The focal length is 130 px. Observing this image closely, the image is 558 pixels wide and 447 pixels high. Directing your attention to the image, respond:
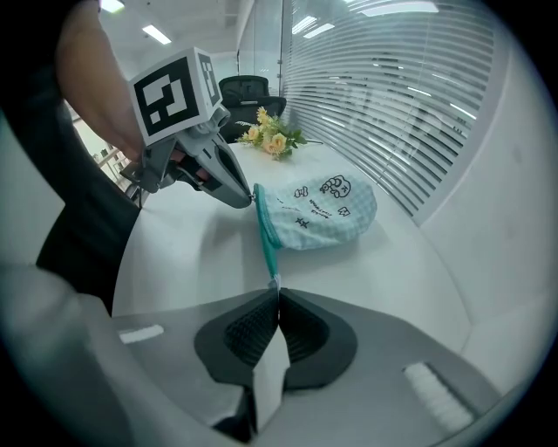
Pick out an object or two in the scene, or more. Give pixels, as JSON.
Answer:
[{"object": "teal band", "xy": [264, 235]}]

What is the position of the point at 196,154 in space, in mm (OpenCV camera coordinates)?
(-84, -67, 111)

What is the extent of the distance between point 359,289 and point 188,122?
0.269 metres

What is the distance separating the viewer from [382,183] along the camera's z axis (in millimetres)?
348

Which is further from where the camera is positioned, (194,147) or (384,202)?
(384,202)

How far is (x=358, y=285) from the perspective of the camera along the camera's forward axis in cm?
16.0

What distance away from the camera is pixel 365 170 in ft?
1.290

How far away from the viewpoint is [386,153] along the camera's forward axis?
0.994ft

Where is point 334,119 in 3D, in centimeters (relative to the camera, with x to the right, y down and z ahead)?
(22.5, -43.1, 44.7)

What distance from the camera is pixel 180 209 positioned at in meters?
0.231

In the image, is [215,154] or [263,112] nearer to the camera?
[215,154]

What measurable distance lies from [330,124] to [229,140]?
2.064 ft

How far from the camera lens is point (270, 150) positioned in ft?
1.208

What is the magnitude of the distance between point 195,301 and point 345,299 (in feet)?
0.625

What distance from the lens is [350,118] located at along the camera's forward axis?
14.85 inches

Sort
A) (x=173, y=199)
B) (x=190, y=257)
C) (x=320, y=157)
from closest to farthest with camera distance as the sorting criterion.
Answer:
(x=190, y=257) → (x=173, y=199) → (x=320, y=157)

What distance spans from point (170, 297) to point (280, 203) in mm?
201

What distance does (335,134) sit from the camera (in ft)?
1.559
